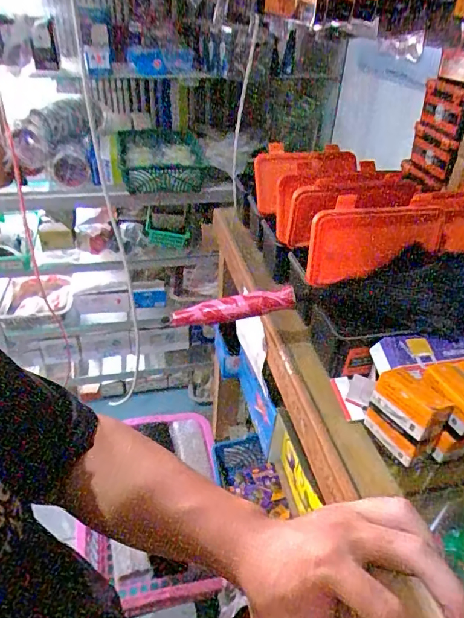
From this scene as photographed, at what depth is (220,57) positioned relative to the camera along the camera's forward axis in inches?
40.61

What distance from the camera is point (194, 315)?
0.429 metres

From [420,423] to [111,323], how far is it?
126.5 centimetres

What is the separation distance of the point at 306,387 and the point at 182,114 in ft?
3.752

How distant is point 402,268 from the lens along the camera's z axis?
1.393 ft

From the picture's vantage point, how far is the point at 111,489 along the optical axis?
1.106 feet

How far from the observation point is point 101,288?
138.8 centimetres

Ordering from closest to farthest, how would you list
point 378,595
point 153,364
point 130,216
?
point 378,595
point 130,216
point 153,364

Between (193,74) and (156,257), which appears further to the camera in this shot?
(156,257)

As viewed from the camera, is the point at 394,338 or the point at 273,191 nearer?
the point at 394,338

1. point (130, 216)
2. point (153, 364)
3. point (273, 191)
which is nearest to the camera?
point (273, 191)

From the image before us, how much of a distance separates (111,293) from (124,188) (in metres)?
0.355

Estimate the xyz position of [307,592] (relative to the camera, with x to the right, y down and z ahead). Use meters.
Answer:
(0.040, 0.152, 0.233)

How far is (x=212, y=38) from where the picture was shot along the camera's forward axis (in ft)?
3.364

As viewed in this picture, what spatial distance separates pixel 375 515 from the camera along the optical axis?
25.1cm

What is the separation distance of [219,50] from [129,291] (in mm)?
740

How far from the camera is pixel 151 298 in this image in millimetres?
1468

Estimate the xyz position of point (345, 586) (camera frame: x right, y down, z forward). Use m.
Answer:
(0.058, 0.142, 0.222)

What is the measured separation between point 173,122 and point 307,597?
1369 mm

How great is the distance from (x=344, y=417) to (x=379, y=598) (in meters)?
0.192

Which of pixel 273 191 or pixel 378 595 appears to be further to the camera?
pixel 273 191

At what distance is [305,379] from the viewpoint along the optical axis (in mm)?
430

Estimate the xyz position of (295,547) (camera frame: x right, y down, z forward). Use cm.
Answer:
(3.7, 13.8, 25.2)
